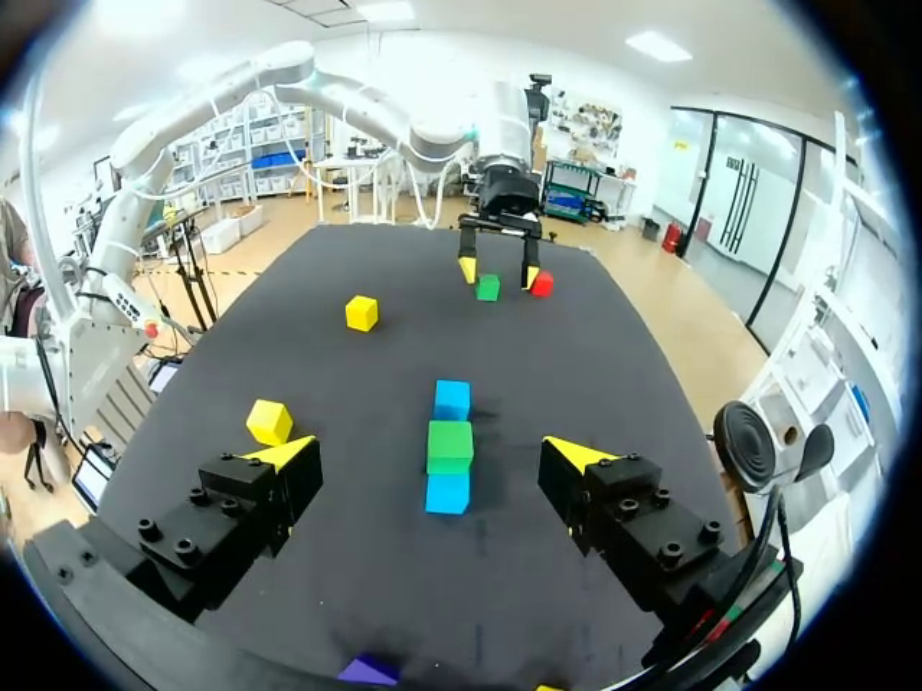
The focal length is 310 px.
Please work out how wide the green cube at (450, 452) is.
About 3.0 centimeters.
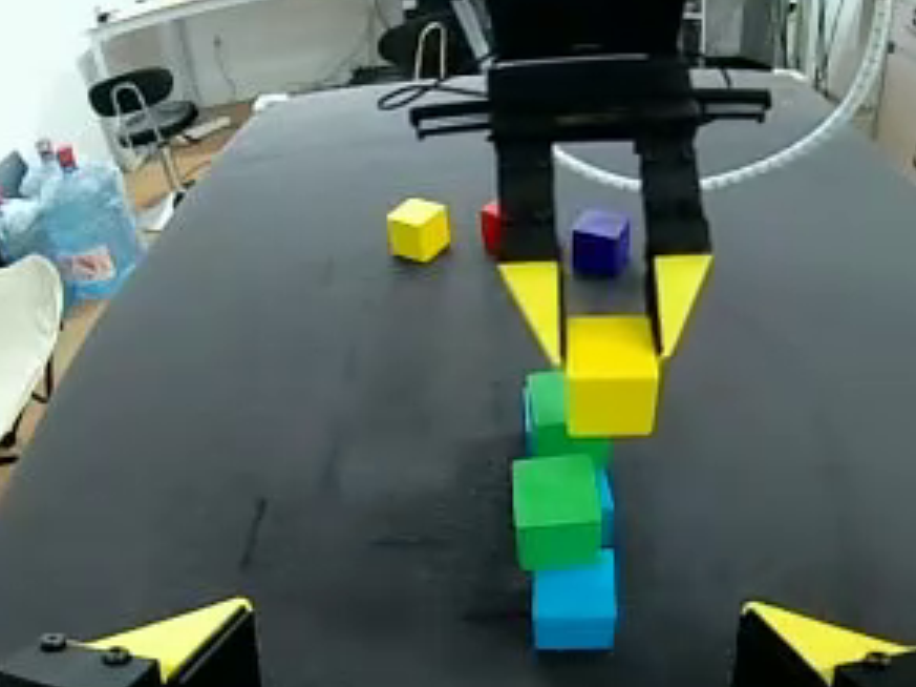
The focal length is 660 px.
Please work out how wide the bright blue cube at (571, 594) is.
About 3.0 centimeters.
